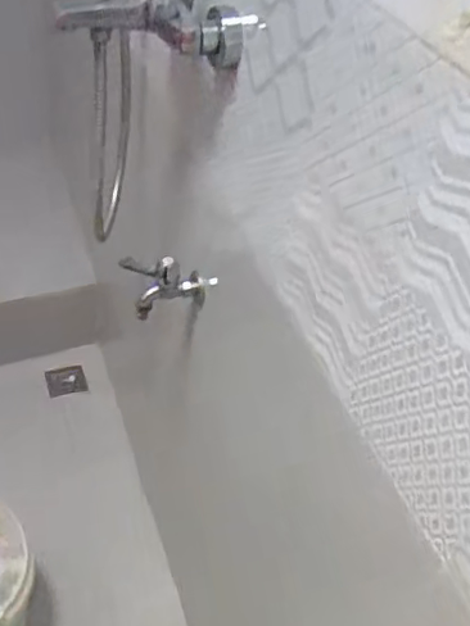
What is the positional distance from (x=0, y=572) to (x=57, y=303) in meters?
0.629

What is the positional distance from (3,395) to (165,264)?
0.862 meters

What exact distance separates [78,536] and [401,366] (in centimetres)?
105.7

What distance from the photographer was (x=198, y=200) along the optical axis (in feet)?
3.532

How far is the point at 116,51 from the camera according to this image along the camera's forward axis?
81.1cm

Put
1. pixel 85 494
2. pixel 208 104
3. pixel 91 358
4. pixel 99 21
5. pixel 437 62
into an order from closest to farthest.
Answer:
pixel 437 62
pixel 99 21
pixel 208 104
pixel 85 494
pixel 91 358

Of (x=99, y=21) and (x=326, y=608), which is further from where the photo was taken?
(x=326, y=608)

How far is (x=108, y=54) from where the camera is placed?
32.32 inches

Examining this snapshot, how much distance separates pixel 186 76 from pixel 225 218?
29.5cm

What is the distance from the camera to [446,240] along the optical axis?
0.471 metres

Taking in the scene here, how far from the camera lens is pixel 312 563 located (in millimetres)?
1698

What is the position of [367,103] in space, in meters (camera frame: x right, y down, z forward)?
(0.091, -0.146, 0.512)

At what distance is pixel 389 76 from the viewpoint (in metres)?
0.486

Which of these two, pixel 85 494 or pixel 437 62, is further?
pixel 85 494

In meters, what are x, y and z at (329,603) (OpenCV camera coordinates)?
(0.205, 0.642, 1.673)

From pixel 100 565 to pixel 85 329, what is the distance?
1.740 ft

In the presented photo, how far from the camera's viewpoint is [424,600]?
1571 mm

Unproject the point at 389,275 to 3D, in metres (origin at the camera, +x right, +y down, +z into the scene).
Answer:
(0.110, -0.028, 0.536)

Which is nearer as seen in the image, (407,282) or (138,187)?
(407,282)

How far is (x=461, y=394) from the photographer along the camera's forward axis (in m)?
0.487

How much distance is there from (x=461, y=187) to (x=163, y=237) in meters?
0.802

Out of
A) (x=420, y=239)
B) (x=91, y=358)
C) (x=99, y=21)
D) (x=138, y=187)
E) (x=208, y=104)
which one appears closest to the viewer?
(x=420, y=239)

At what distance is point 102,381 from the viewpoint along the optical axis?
1674mm
